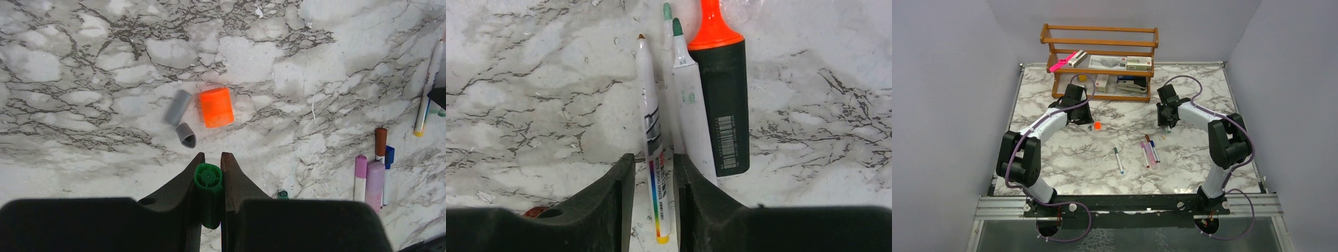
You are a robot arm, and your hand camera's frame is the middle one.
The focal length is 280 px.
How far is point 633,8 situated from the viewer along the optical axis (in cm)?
13.2

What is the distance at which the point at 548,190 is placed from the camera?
17.5 centimetres

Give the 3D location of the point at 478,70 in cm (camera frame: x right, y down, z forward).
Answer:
(-10.0, -2.9, 14.4)

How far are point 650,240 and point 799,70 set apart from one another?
14.3 cm

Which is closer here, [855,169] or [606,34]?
[606,34]

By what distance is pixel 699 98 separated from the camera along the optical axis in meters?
0.133

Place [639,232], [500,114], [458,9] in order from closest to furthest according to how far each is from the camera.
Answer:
[458,9] → [500,114] → [639,232]

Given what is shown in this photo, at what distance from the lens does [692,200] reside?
86mm

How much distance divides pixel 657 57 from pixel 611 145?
5.8cm

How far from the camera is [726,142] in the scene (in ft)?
0.481

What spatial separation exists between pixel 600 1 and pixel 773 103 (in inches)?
4.06

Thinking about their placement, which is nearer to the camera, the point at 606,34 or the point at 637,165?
the point at 606,34

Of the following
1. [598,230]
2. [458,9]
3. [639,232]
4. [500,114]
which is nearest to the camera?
[598,230]

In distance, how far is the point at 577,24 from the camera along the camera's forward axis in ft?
0.444

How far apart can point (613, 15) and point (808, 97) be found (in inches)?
4.36

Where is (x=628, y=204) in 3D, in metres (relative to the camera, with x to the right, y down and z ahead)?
(-0.017, 0.033, 0.118)

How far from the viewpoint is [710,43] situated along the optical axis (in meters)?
0.125

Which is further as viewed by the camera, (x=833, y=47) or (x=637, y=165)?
(x=637, y=165)

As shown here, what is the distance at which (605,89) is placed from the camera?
0.487 ft

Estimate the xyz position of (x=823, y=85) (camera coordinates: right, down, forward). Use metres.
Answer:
(0.082, -0.022, 0.148)

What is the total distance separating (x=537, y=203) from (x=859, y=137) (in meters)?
0.201

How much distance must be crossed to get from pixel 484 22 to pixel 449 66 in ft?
0.106

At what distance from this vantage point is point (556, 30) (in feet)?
0.447
